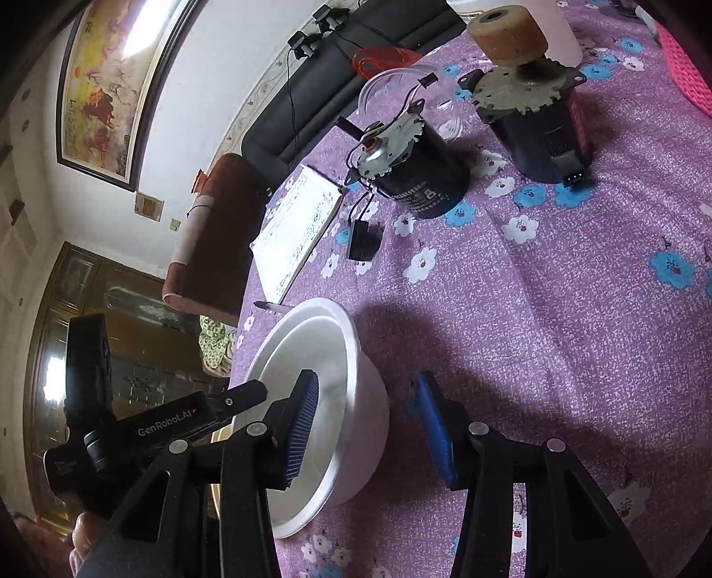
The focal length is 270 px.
Along the viewing direction, how far away is the spot at (364,429)? No need to be exact. about 4 inches
Need to know the nearer one: the white bowl located at (311,355) or the spot at (483,93). the spot at (483,93)
How far is the spot at (262,245) from the spot at (523,284)? No need to be exact. about 16 inches
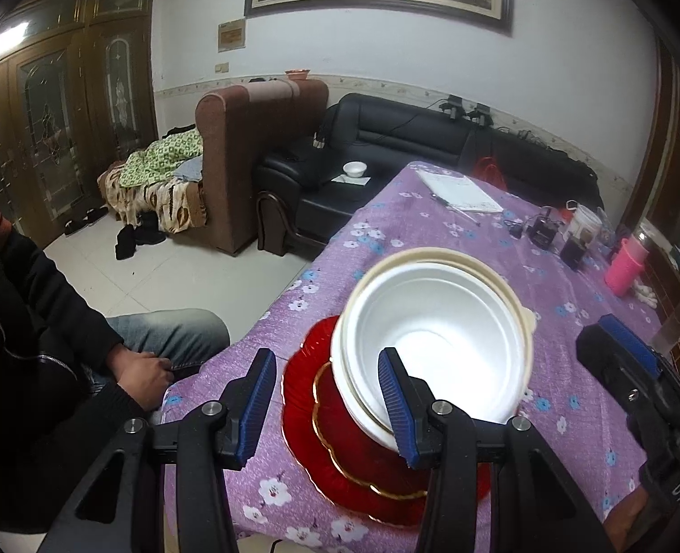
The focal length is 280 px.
Along the viewing direction, how far away is the larger red plate located at (295,392)? No need to be exact. about 8 inches
Need to know the nearer one: the purple flowered cloth located at (452,239) or the small red gold-rimmed plate located at (335,415). the small red gold-rimmed plate
How far is the purple flowered cloth located at (452,239) from the cream bowl located at (429,256)? No need to be exact. about 11 inches
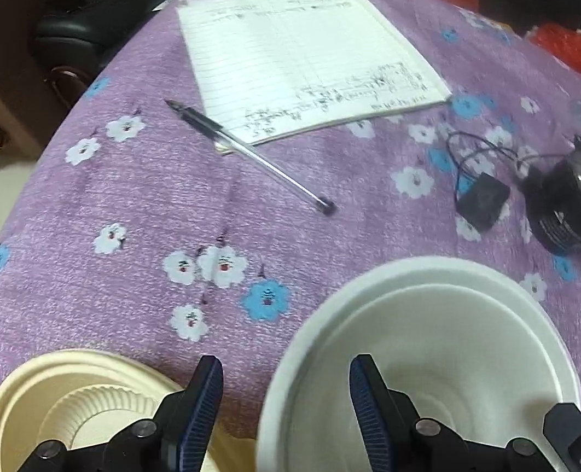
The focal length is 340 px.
Along the viewing direction, how far away is the lined notepad located at (302,60)? No need to be exact. about 9 inches
Need to know the nearer one: the white bowl located at (422,344) or the purple flowered tablecloth located at (192,202). the white bowl
How far is the white bowl located at (422,344) from the cream bowl located at (28,409)? No need to be exact. about 8 inches
